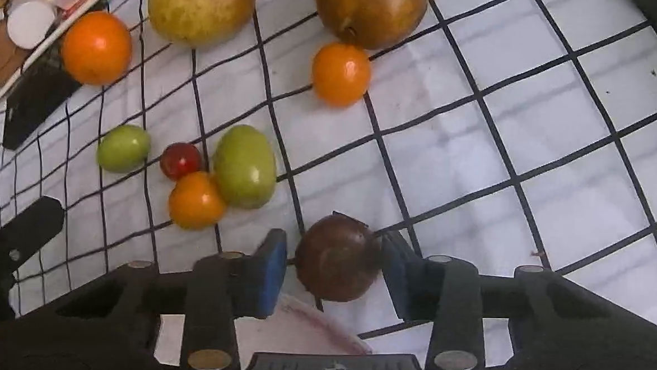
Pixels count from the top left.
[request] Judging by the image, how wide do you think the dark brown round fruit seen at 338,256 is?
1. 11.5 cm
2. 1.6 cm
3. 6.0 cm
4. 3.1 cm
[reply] 4
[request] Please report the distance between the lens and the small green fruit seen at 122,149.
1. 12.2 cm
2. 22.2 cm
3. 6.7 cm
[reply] 2
